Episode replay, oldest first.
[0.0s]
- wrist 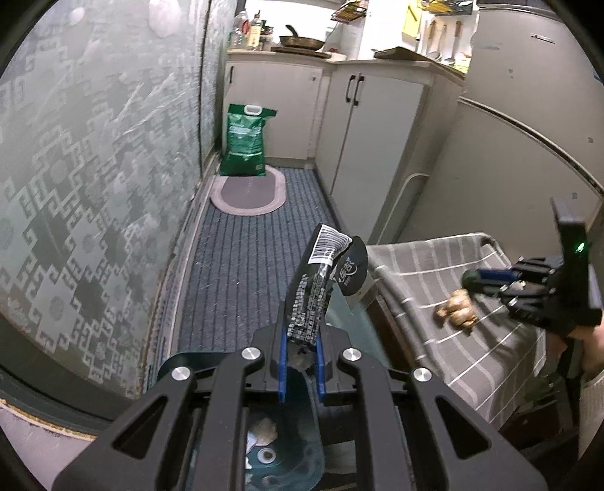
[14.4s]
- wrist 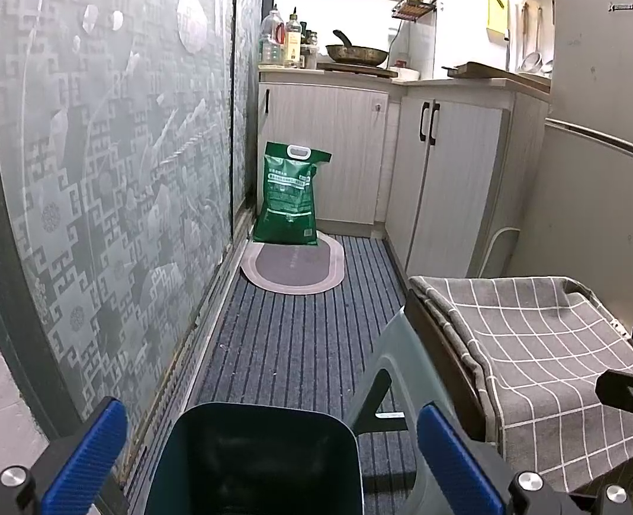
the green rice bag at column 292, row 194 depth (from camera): 148 centimetres
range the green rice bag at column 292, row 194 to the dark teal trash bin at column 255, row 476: 117 centimetres
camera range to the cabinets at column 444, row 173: 94 centimetres
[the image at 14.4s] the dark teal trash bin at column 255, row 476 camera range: 46 centimetres
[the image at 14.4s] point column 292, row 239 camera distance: 152 centimetres
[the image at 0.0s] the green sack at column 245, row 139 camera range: 114 centimetres
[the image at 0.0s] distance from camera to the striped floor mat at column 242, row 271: 77 centimetres
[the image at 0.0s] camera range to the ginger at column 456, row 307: 20 centimetres
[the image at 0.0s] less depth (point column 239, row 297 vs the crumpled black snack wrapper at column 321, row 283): the crumpled black snack wrapper at column 321, row 283
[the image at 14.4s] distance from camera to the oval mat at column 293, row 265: 136 centimetres
